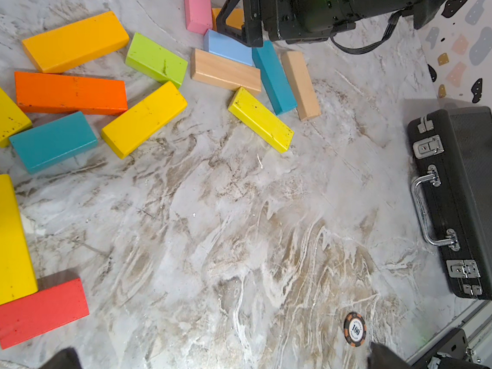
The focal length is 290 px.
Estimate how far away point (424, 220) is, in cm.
49.2
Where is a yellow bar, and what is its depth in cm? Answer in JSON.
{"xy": [246, 107], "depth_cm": 35.1}
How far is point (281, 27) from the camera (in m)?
0.276
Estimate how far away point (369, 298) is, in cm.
40.6
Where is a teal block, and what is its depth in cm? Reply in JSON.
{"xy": [62, 138], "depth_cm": 25.3}
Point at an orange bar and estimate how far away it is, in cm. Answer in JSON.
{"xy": [45, 93], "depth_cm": 25.4}
